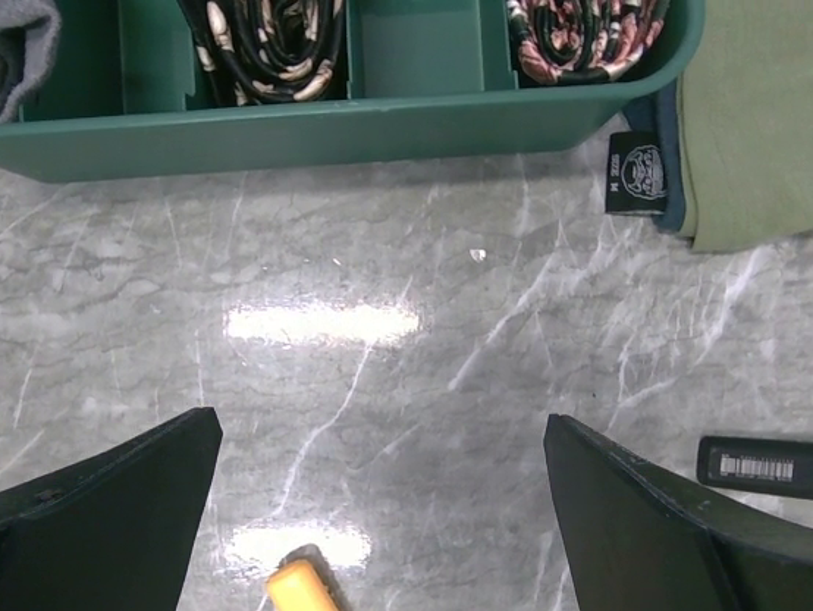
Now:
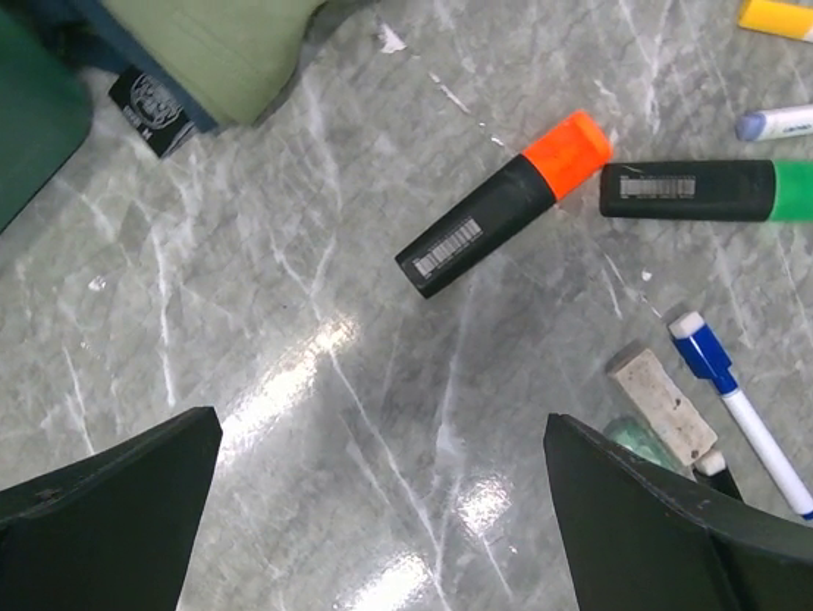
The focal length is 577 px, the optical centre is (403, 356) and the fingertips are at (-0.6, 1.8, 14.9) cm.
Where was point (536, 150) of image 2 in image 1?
out of view
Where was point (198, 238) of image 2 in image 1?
[579, 291]
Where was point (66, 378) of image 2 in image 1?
[392, 298]
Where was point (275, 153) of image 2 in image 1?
[687, 282]
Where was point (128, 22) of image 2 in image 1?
[683, 109]
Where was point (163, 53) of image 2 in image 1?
[689, 150]
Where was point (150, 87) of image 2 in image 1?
[650, 160]
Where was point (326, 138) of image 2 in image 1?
[732, 306]
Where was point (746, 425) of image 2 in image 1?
out of view
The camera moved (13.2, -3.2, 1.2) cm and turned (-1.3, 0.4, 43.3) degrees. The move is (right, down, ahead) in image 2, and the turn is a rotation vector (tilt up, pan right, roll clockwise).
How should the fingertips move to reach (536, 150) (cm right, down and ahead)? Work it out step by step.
Match in image 1: out of view, so can't triangulate
Depth ≈ 25.1 cm
Right of the camera = (x − centre x) × depth / focal length = (536 − 403) × 25.1 / 577 = 5.8 cm
Down from the camera = (y − centre y) × depth / focal length = (150 − 356) × 25.1 / 577 = -9.0 cm
From the fingertips = (right, down, depth) − fingertips = (5.8, -9.0, 25.1) − (-0.6, 1.8, 14.9) = (6.4, -10.8, 10.2) cm
Between the fingers? no
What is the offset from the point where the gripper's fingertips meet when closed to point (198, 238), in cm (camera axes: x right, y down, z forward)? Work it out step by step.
Match in image 1: (579, 291)
Lens distortion: small
Corrected for the turn = (579, 291) rotated by (1.3, -0.4, -43.3) degrees = (478, 177)
Disparity in x = 478 − 198 = 280 px
Pixels from centre = 478 − 403 = 75 px
Depth = (focal length × move right − pixels from centre × move ahead) / disparity = (577 × 13.2 − 75 × 1.2) / 280 = (7616.4 − 90) / 280 = 7526.4 / 280 = 26.9 cm
Right of the camera = (x − centre x) × depth / focal length = (198 − 403) × 26.9 / 577 = -9.6 cm
Down from the camera = (y − centre y) × depth / focal length = (238 − 356) × 26.9 / 577 = -5.5 cm
From the fingertips = (right, down, depth) − fingertips = (-9.6, -5.5, 26.9) − (-0.6, 1.8, 14.9) = (-9.0, -7.3, 12.0) cm
Between the fingers? no
